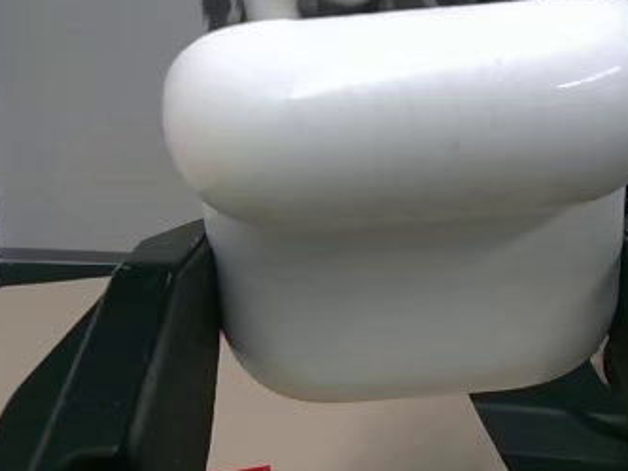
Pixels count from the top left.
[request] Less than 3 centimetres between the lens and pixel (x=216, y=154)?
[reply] no
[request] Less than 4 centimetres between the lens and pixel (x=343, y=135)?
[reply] no
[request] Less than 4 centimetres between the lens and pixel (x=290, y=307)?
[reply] no
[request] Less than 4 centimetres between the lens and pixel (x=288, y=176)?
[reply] no
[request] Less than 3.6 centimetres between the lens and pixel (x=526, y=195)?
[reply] no
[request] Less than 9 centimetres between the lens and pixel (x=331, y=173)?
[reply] yes
